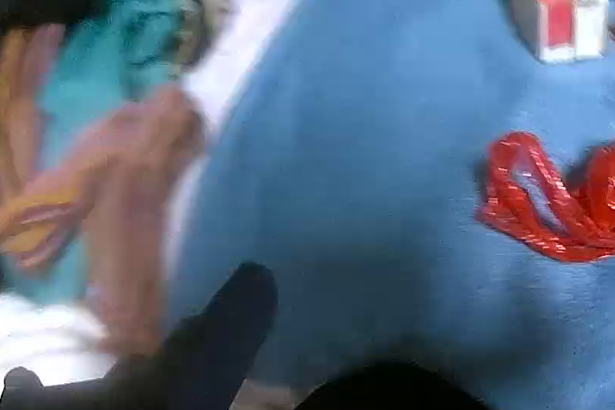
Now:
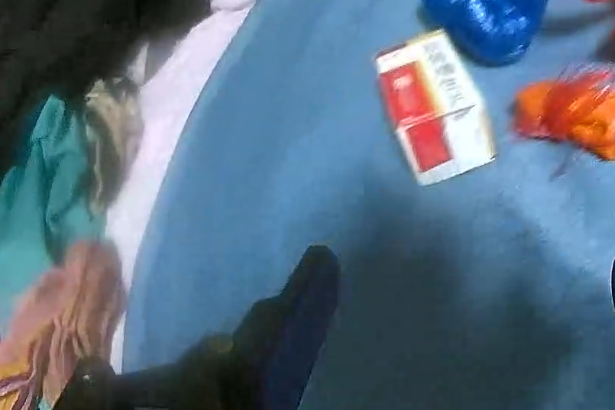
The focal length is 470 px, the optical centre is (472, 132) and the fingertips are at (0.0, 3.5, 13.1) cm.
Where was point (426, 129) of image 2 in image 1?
[563, 11]
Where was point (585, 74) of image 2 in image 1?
out of view
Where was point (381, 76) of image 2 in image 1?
out of view
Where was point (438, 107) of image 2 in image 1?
out of view
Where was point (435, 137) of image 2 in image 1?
[568, 20]
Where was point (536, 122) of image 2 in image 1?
out of view
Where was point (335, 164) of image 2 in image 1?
[458, 39]
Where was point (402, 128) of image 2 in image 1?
[542, 5]
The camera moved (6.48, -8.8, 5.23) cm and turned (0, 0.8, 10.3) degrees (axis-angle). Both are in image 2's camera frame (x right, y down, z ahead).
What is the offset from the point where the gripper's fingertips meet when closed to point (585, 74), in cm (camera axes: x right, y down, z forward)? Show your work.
Match in image 1: out of view, so can't triangulate
Depth ≈ 26.6 cm
Right of the camera ≈ 6.6 cm
Down from the camera ≈ -3.4 cm
From the fingertips = (right, down, depth) - fingertips = (6.6, -3.4, 26.6) - (0.0, 3.5, 13.1) = (6.6, -6.9, 13.5) cm
Between the fingers? no
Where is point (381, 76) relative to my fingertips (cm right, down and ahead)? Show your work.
Match in image 1: out of view, so can't triangulate
Depth ≈ 28.1 cm
Right of the camera = (x - centre x) · depth / focal length = (381 - 472) · 28.1 / 470 = -5.4 cm
Down from the camera = (y - centre y) · depth / focal length = (76 - 132) · 28.1 / 470 = -3.3 cm
From the fingertips = (right, down, depth) - fingertips = (-5.4, -3.3, 28.1) - (0.0, 3.5, 13.1) = (-5.4, -6.8, 15.0) cm
Between the fingers? no
